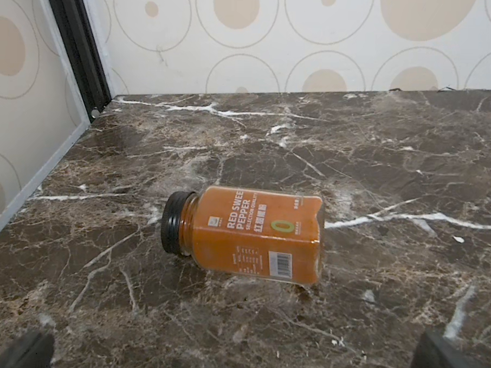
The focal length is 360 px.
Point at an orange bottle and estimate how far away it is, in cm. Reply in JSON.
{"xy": [251, 232], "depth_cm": 22.5}
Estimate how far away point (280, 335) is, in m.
0.215
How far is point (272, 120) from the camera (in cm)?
41.1
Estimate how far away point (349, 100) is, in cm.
43.0
